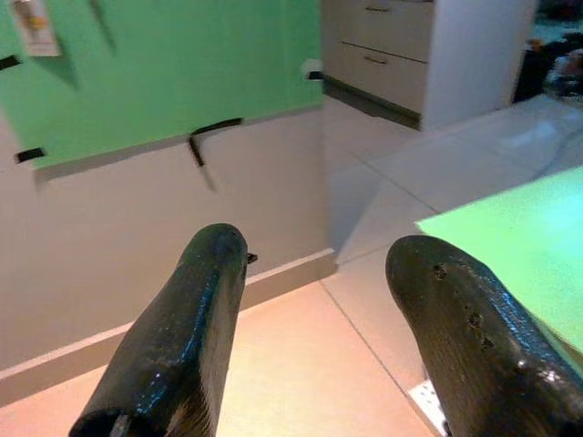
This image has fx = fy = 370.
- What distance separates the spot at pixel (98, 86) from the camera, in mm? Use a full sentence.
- The distance between the lens and the spot at pixel (98, 86) is 654 mm.
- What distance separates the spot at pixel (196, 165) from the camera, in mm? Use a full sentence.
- The distance between the lens and the spot at pixel (196, 165) is 816 mm.
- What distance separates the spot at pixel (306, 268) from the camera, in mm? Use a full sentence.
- The distance between the lens and the spot at pixel (306, 268) is 1058 mm.
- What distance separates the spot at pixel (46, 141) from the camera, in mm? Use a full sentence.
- The distance between the lens and the spot at pixel (46, 141) is 667 mm.
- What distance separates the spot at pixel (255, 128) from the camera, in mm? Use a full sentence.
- The distance between the lens and the spot at pixel (255, 128) is 831 mm.
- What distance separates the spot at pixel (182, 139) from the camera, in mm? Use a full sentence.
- The distance between the lens and the spot at pixel (182, 139) is 777 mm.
